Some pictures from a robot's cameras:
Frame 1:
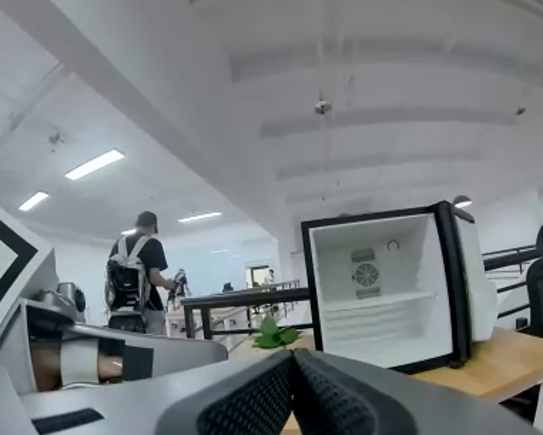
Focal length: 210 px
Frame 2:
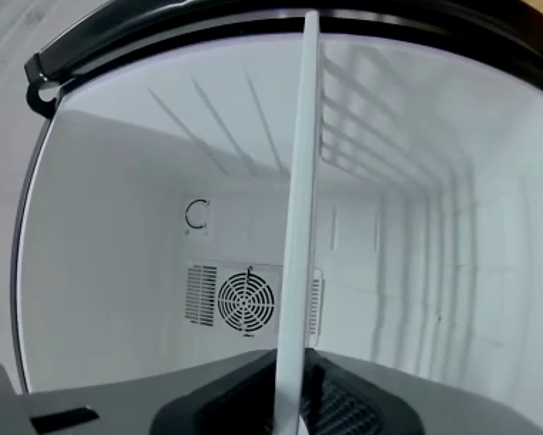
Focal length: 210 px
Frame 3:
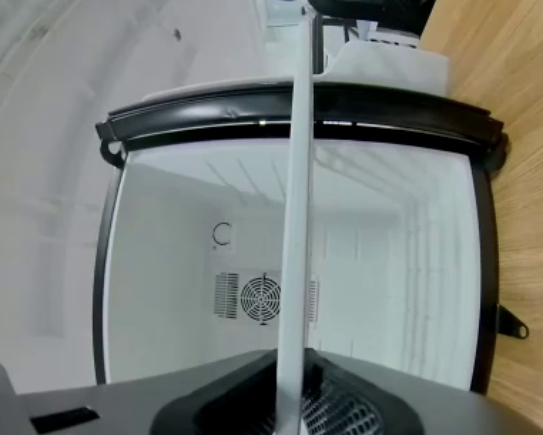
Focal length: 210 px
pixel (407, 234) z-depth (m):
0.31
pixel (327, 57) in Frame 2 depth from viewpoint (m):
0.12
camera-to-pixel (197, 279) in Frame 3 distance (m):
0.39
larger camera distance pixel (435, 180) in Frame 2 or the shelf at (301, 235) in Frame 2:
pixel (435, 180) in Frame 2
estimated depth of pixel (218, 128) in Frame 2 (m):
0.19
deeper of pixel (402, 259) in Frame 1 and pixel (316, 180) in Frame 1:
pixel (316, 180) in Frame 1
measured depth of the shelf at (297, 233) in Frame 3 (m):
0.09
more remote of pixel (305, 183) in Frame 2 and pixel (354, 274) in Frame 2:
pixel (354, 274) in Frame 2
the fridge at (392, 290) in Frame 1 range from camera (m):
0.66
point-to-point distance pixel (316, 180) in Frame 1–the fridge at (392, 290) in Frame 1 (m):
4.20
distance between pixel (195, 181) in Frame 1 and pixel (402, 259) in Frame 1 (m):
3.99
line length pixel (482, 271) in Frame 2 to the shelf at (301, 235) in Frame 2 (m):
0.20
